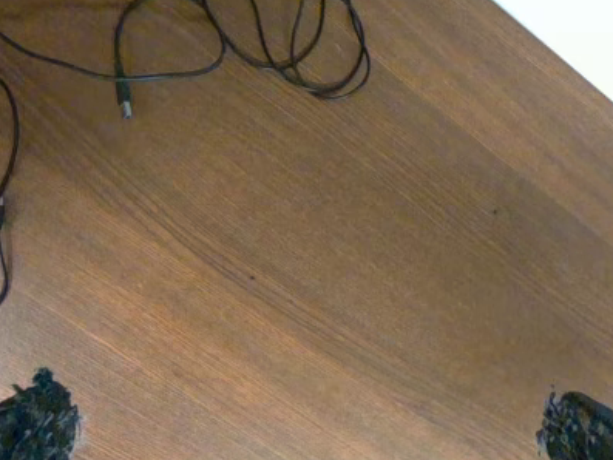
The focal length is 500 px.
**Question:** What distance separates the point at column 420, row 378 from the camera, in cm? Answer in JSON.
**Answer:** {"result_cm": 49.4}

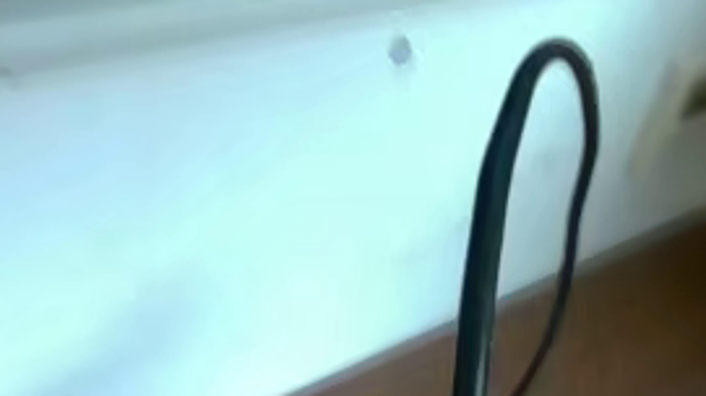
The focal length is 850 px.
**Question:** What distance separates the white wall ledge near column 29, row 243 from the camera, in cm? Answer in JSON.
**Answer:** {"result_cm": 50.0}

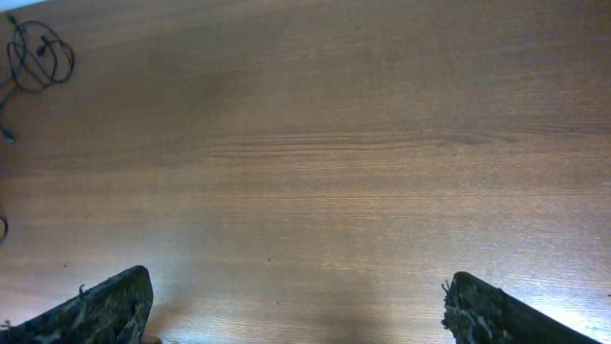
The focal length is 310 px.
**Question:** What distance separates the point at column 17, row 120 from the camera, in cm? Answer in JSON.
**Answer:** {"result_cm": 69.9}

